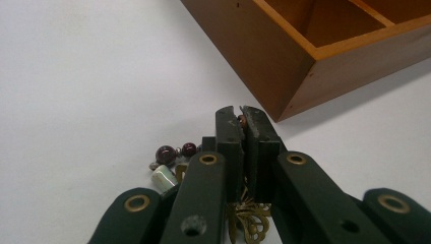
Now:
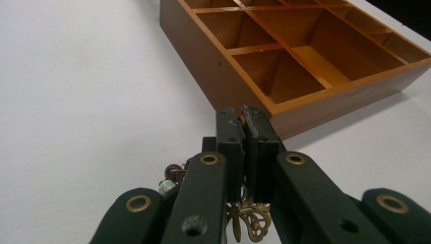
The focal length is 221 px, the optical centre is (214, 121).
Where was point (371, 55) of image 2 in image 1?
out of view
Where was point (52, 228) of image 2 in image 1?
[34, 217]
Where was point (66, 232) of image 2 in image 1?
[51, 222]
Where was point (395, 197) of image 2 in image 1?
on the gripper
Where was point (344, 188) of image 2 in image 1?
[406, 161]
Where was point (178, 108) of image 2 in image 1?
[188, 69]
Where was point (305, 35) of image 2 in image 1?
out of view
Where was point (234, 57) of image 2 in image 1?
out of view
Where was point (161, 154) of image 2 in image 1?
[168, 123]
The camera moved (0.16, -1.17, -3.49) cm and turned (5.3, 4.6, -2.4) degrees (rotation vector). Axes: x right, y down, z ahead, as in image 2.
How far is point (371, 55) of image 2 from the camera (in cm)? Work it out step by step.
Match in image 1: out of view, so can't triangulate
Depth ≈ 24.6 cm
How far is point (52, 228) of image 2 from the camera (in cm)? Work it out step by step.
Match in image 1: (34, 217)
Lens distortion: small
Without the rotation = (34, 217) rotated by (-5.3, -4.6, 2.4) degrees = (-12, 242)
Disparity in x = -12 - 52 = -64 px
Pixels from centre = -12 - 214 = -226 px
Depth = (focal length * move right - pixels from centre * move ahead) / disparity = (221 * 0.16 - (-226) * (-3.49)) / (-64) = (35.36 - 788.74) / (-64) = -753.38 / (-64) = 11.8 cm
